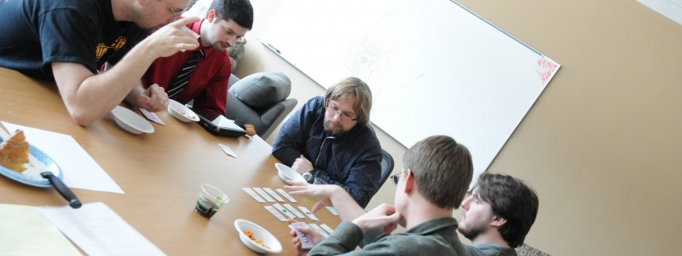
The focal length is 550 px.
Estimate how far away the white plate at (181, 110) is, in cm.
228.5
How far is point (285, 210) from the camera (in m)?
1.922
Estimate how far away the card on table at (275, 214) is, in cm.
183.8
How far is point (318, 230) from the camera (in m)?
1.961
